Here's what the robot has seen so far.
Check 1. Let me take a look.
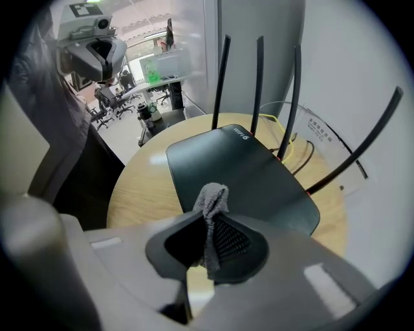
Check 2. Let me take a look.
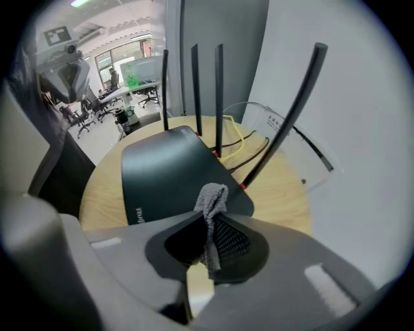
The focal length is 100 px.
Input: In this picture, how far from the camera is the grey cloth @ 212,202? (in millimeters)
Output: approx. 95mm
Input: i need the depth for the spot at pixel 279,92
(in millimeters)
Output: approx. 235mm
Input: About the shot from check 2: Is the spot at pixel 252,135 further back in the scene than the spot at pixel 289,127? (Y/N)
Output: Y
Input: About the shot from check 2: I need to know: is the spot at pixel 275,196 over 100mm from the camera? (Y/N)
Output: Y
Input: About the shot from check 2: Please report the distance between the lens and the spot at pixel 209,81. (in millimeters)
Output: approx. 356mm
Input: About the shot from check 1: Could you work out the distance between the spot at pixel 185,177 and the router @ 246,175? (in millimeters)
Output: approx. 90mm
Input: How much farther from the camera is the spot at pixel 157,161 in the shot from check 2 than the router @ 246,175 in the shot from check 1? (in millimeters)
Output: 30mm
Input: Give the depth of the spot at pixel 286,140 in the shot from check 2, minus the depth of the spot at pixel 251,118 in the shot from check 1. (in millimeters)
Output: -59mm
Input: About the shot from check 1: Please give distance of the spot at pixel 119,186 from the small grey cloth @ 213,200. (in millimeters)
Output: approx. 229mm
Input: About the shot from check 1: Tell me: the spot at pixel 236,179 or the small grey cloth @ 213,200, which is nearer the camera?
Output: the small grey cloth @ 213,200
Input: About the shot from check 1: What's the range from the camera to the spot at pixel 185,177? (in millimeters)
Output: approx. 140mm
